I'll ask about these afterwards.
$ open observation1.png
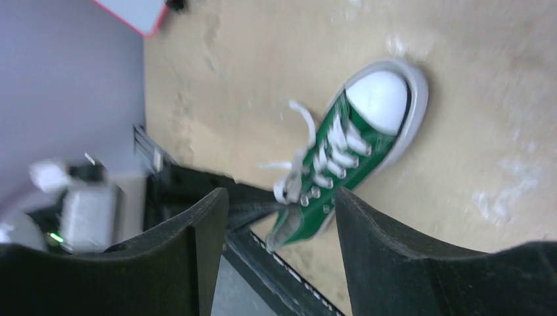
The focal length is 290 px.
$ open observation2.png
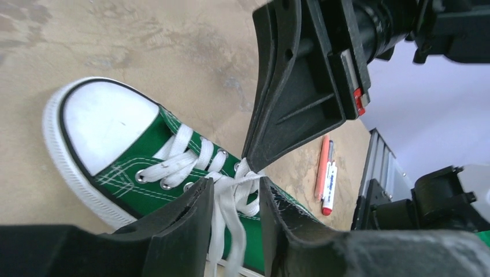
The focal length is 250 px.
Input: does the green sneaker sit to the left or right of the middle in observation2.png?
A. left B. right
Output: A. left
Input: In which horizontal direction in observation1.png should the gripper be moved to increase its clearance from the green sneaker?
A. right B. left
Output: B. left
